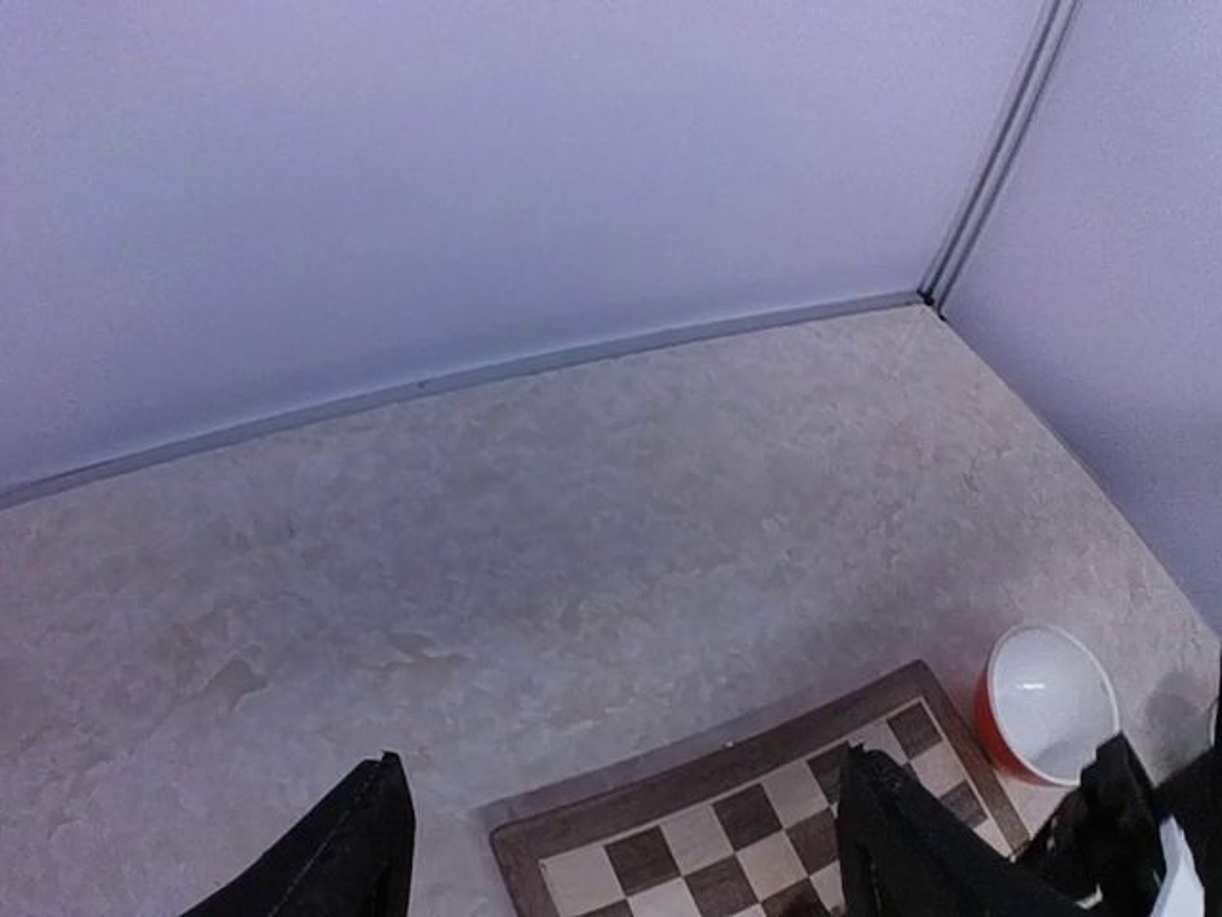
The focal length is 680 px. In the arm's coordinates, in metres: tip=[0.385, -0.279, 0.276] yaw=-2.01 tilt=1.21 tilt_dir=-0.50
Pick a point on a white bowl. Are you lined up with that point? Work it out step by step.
White bowl: pixel (1051, 688)
Going straight down, the gripper lands at: (530, 916)
Offset right in the picture ≈ 0.348 m
Offset up in the picture ≈ 0.115 m
Picture right, in the arm's axes = (cos(yaw), sin(yaw)) = (cos(-2.01), sin(-2.01)) = (-0.425, -0.905)
Picture up, in the arm's axes = (-sin(yaw), cos(yaw)) = (0.905, -0.425)
Move = offset right · picture right + offset up · picture up = 0.348 · (-0.425, -0.905) + 0.115 · (0.905, -0.425) = (-0.044, -0.364) m
New position = tip + move = (0.385, -0.279) + (-0.044, -0.364) = (0.341, -0.643) m
Length of the move = √((-0.044)² + (-0.364)²) = 0.367 m
Lined up (within 0.02 m)? 0.367 ≥ 0.02, so no
